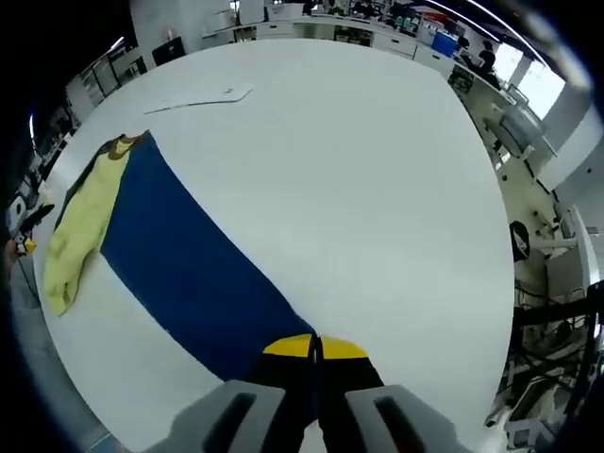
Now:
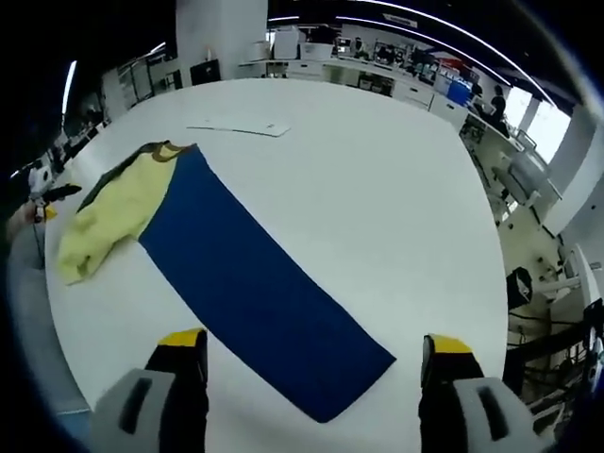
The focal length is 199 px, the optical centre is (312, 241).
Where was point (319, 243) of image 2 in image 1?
[284, 225]
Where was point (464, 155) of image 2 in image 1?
[458, 105]
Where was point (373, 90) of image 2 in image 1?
[350, 42]
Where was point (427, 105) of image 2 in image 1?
[410, 55]
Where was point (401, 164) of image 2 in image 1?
[386, 115]
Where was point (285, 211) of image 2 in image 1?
[242, 190]
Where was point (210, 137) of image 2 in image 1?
[166, 117]
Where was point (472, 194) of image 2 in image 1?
[471, 149]
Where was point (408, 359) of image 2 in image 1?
[403, 362]
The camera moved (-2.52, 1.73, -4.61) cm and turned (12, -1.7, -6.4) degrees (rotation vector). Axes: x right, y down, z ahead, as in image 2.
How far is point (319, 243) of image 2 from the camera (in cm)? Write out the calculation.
In image 1: (284, 225)
Lens distortion: small
Without the rotation = (284, 225) rotated by (-12, 1.7, 6.4) degrees = (290, 264)
Shift in x = 290 - 319 = -29 px
Pixels from centre = 290 - 312 = -22 px
Depth = (focal length · move right - pixels from centre · move ahead) / shift = (199 · (-2.52) - (-22) · (-4.61)) / (-29) = (-501.48 - 101.42) / (-29) = -602.9 / (-29) = 20.8 cm
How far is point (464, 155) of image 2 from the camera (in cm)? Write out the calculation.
In image 1: (458, 105)
Lens distortion: too large to triangulate
Estimated depth ≈ 39.3 cm
